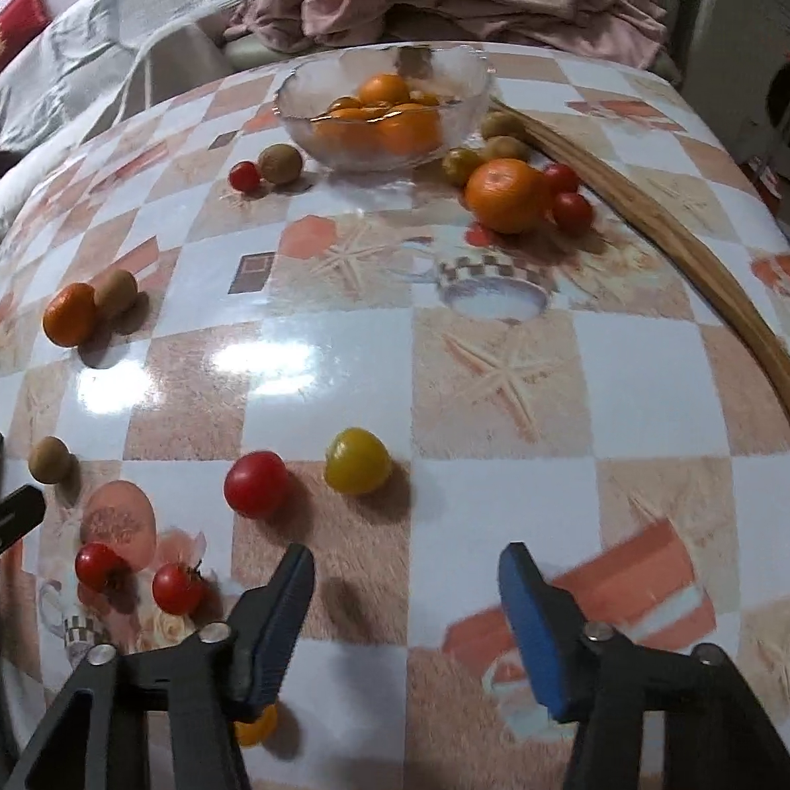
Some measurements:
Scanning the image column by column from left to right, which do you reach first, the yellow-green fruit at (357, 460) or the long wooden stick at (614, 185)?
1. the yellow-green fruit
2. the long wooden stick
1

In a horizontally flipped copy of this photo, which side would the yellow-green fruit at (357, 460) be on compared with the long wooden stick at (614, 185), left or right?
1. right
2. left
1

